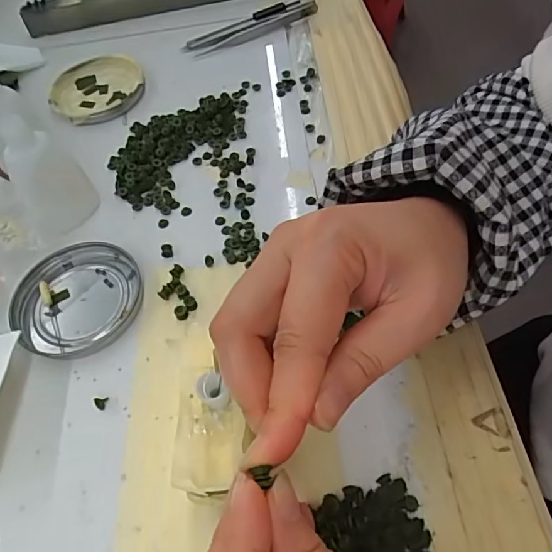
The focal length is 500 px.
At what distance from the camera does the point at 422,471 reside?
0.240m

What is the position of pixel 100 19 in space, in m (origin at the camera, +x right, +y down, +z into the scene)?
(-0.173, -0.253, 0.500)

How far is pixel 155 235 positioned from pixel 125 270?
0.112 feet

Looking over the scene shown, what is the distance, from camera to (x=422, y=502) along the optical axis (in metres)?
0.232

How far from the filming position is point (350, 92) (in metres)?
0.398

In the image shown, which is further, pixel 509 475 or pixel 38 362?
pixel 38 362

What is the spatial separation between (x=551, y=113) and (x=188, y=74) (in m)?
0.298

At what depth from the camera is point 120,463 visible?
259mm

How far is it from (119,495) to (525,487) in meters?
0.195

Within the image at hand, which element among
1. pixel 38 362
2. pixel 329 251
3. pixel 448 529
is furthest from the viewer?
pixel 38 362

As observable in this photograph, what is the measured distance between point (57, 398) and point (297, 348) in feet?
0.600

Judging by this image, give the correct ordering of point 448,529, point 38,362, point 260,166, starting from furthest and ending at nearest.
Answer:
point 260,166 > point 38,362 > point 448,529

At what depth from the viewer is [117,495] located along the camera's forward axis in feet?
0.822

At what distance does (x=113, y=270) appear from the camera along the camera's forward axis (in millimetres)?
328

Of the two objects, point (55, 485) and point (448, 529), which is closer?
point (448, 529)

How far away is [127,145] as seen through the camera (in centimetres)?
39.7

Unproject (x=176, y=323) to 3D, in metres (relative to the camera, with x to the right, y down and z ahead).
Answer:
(-0.059, 0.028, 0.300)

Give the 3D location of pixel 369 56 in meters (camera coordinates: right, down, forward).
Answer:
(0.079, -0.184, 0.419)

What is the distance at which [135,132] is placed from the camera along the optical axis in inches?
15.89

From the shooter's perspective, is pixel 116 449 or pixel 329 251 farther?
pixel 116 449

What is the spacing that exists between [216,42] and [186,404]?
0.352 m

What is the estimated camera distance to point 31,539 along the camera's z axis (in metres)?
0.244

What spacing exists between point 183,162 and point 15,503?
9.52 inches
